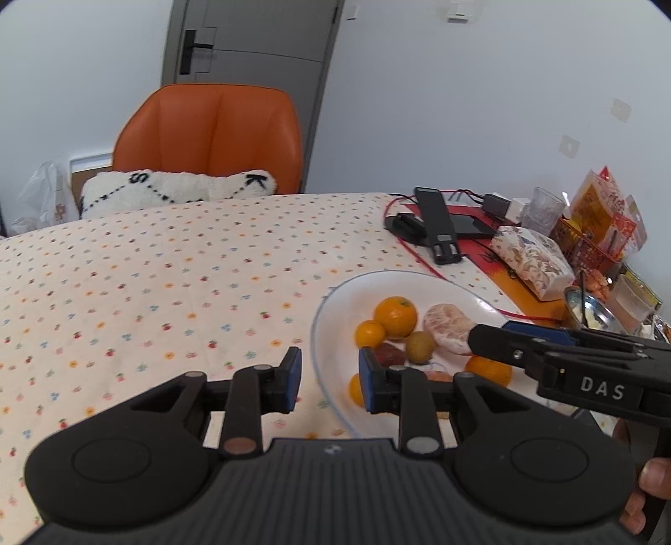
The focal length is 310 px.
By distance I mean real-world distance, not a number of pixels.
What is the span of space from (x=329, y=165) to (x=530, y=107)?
111.9 cm

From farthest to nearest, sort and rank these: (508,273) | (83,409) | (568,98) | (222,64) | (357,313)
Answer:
(222,64), (568,98), (508,273), (357,313), (83,409)

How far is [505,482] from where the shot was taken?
0.143ft

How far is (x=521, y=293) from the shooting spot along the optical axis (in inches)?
16.06

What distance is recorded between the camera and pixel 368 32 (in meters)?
1.14

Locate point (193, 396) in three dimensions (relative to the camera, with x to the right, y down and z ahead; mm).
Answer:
(-40, 33, 79)

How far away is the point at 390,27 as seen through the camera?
3.338 feet

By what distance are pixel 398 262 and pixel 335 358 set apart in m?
0.20

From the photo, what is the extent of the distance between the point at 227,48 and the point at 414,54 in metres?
0.89

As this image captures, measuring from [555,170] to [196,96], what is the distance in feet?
3.16

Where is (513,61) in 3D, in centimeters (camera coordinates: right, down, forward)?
(55.4, -66.7, 65.4)

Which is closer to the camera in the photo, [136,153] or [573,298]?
[573,298]

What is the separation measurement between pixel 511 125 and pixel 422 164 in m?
0.40

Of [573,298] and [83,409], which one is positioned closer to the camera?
[83,409]

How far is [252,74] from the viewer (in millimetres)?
1299

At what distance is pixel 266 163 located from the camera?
0.66 meters

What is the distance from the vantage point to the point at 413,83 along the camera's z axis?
1020 millimetres

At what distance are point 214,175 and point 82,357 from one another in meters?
0.61

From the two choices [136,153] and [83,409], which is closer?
[83,409]

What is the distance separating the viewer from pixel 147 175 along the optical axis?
57.8cm

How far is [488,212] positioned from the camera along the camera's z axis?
0.65 metres

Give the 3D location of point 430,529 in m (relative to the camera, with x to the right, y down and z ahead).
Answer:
(0.016, 0.040, 0.037)

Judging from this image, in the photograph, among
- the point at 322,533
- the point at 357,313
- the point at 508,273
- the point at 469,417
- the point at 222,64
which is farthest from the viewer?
the point at 222,64
